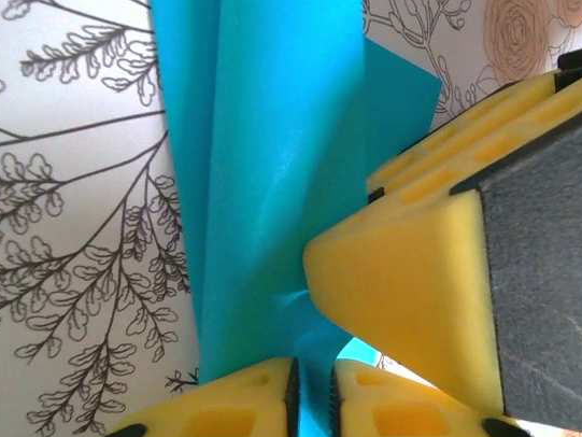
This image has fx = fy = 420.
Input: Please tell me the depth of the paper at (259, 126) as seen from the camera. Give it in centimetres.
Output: 7.6 centimetres.
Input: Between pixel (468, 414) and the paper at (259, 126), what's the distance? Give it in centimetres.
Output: Straight line: 5.9 centimetres.
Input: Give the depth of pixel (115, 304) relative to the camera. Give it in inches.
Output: It's 3.1 inches away.
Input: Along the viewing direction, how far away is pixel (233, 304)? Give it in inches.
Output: 3.2 inches or so.
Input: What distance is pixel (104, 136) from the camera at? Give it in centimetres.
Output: It's 7.4 centimetres away.
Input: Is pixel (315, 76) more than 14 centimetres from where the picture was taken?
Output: Nope
